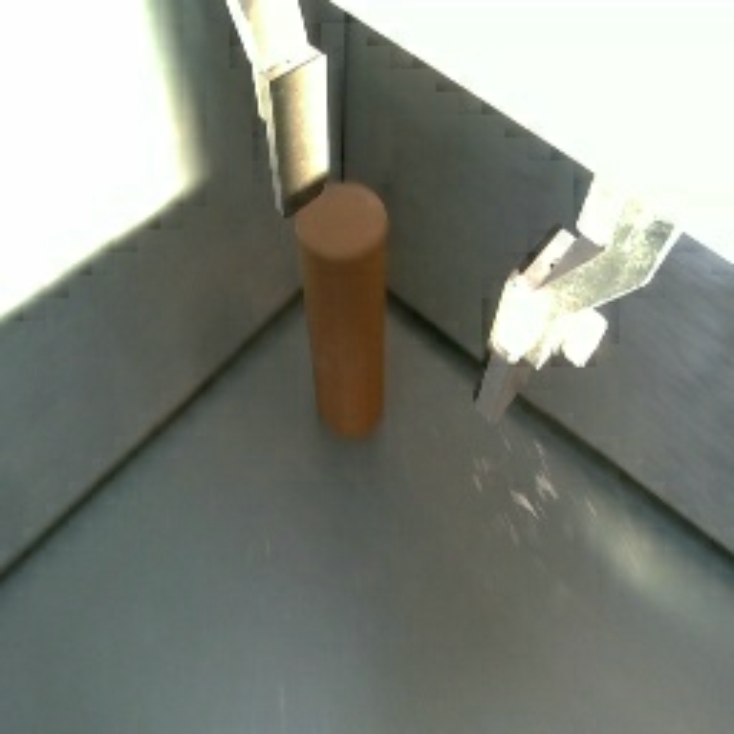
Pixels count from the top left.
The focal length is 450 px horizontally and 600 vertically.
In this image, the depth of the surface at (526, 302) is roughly 9.7cm.
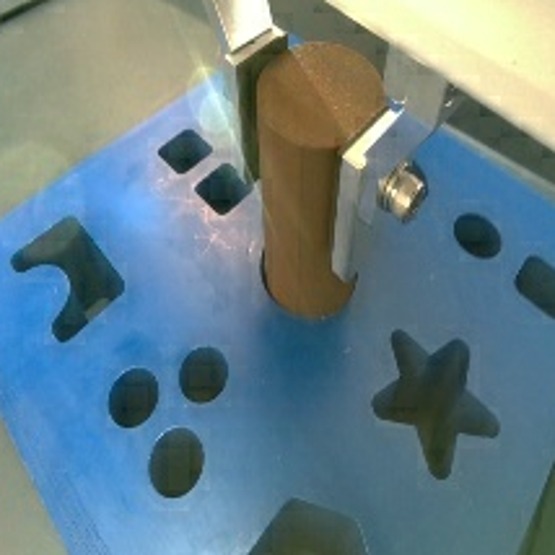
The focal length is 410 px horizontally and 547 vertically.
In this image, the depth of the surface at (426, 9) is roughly 7.4cm.
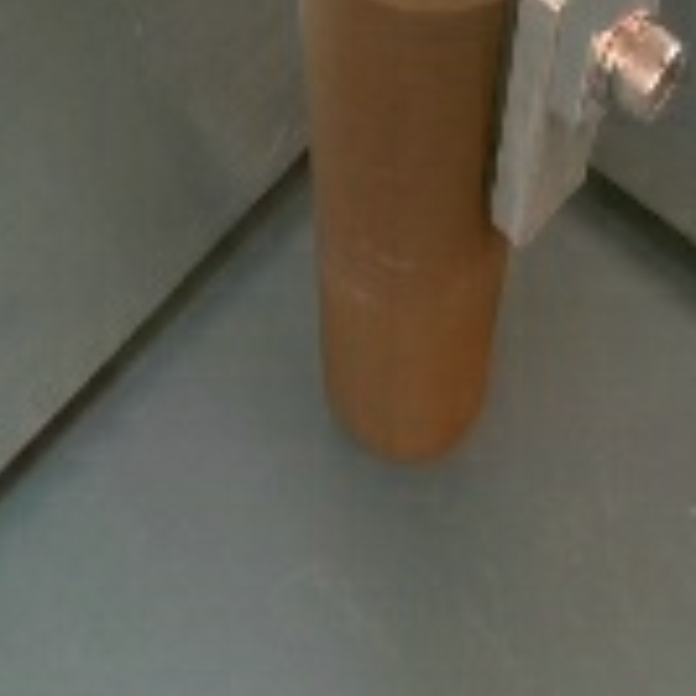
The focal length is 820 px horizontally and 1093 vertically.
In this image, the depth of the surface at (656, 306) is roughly 20.7cm.
